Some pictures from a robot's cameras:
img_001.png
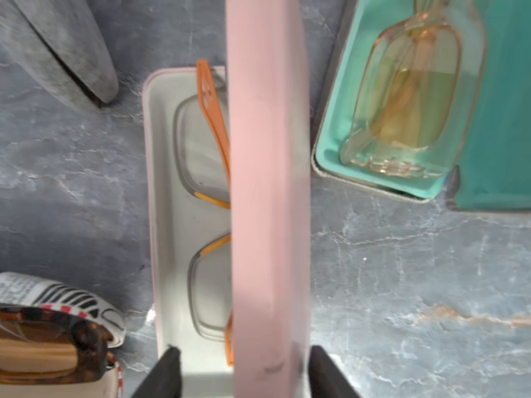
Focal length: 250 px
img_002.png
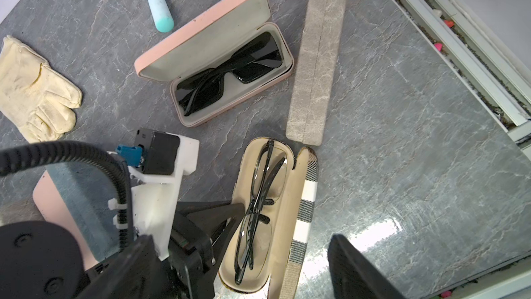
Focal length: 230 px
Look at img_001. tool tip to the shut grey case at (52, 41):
12.6 cm.
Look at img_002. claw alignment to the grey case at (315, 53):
Right: 7.0 cm and up: 4.6 cm.
